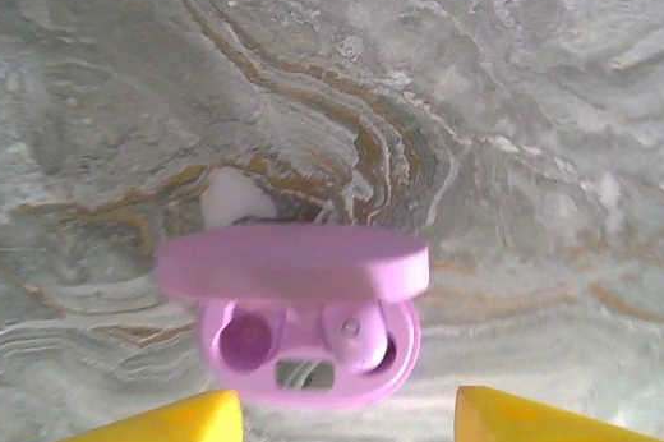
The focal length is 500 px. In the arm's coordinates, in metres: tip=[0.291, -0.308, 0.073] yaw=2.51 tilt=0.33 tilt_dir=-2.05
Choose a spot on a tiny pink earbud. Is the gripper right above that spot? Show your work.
Tiny pink earbud: at (351, 328)
Where the gripper would land: (352, 349)
Offset right in the picture ≈ 0.000 m
Offset up in the picture ≈ 0.005 m
Picture right, in the arm's axes = (cos(yaw), sin(yaw)) = (cos(2.51), sin(2.51)) = (-0.807, 0.590)
Picture up, in the arm's axes = (-sin(yaw), cos(yaw)) = (-0.590, -0.807)
Move = offset right × picture right + offset up × picture up = 0.000 × (-0.807, 0.590) + 0.005 × (-0.590, -0.807) = (-0.003, -0.004) m
Goal = tip + move = (0.291, -0.308) + (-0.003, -0.004) = (0.288, -0.312) m
Distance to move = √((-0.003)² + (-0.004)²) = 0.005 m
Lined up (within 0.02 m)? 0.005 < 0.02, so yes
